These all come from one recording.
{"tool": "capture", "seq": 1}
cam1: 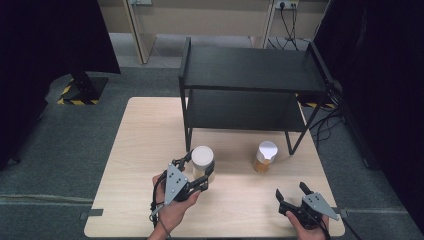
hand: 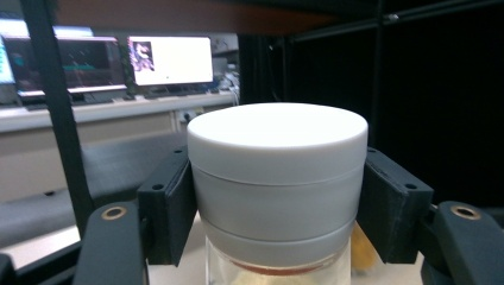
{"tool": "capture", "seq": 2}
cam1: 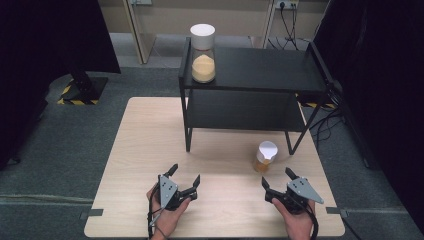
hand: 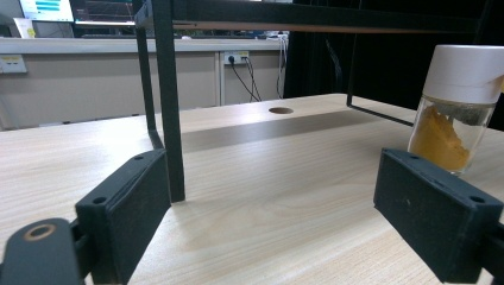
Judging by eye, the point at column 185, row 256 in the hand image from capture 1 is 0.29 m from the camera.
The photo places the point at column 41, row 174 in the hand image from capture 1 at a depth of 1.16 m.
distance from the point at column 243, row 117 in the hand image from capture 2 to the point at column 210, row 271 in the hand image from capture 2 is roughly 0.25 m
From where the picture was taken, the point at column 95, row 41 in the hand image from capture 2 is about 1.18 m away.
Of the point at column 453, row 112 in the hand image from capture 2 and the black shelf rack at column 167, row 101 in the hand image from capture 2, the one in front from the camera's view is the black shelf rack at column 167, row 101 in the hand image from capture 2.
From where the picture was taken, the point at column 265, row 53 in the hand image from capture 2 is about 1.56 m away.
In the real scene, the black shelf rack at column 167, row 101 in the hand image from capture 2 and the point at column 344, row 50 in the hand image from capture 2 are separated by 1.28 m, point to point.
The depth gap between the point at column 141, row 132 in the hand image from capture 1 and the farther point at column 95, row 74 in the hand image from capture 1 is 0.22 m.
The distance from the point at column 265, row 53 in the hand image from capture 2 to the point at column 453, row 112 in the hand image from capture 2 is 1.47 m.
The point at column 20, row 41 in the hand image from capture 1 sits 1.40 m from the camera.
